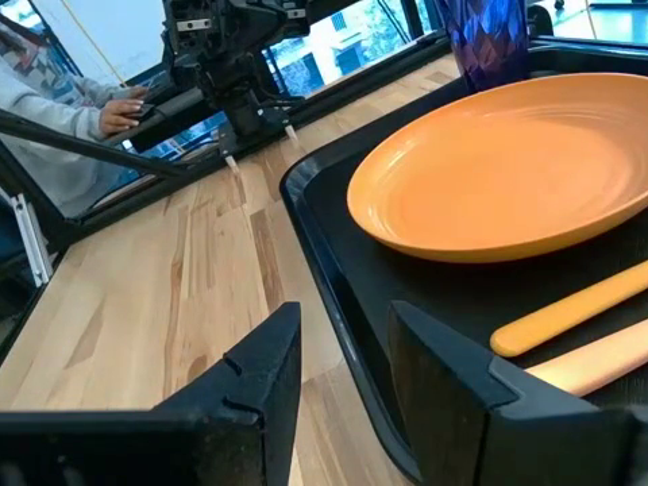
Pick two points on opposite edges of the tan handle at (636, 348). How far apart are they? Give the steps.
Physical size ≈ 1.6 cm
Endpoints: (628, 328), (642, 363)
Size in pixels = √((642 − 628)² + (363 − 328)²) = 38 px
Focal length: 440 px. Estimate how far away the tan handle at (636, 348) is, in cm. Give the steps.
Depth = focal length × physical size ÷ size in pixels = 440 × 1.6 ÷ 38 = 18.5 cm
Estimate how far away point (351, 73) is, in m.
0.799
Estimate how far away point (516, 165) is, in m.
0.365
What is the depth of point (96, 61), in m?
2.909
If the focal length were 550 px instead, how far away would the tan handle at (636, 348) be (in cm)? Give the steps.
Depth = focal length × physical size ÷ size in pixels = 550 × 1.6 ÷ 38 = 23.2 cm
